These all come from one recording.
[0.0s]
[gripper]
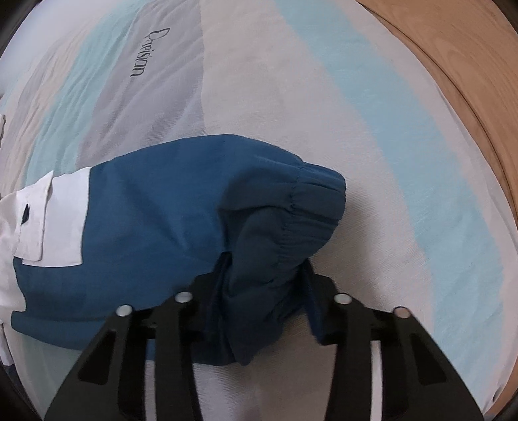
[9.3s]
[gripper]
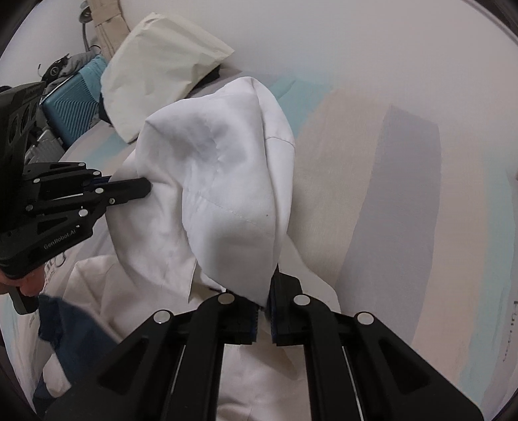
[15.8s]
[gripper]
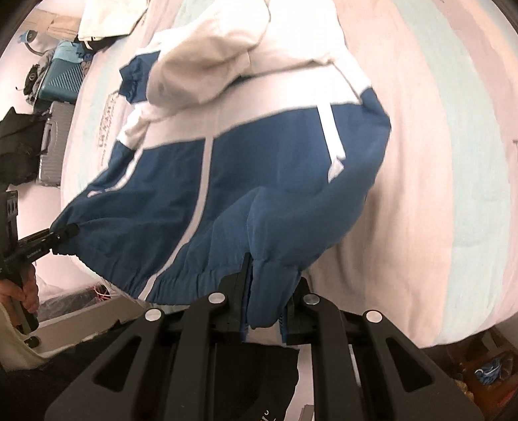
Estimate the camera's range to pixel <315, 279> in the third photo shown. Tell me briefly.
Approximately 27.3 cm.

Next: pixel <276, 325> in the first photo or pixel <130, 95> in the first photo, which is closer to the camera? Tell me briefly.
Pixel <276, 325> in the first photo, by the look of it.

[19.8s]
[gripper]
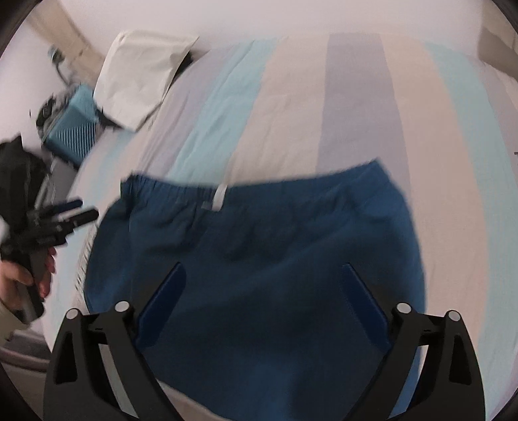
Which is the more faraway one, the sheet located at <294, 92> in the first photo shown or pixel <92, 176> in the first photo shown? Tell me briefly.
The sheet located at <294, 92> in the first photo shown is deeper.

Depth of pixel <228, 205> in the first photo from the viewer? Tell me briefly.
It's 9.1 cm away.

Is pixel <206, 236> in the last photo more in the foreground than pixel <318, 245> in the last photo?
No.

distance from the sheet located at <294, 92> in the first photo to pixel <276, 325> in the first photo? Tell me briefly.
~18.2 cm

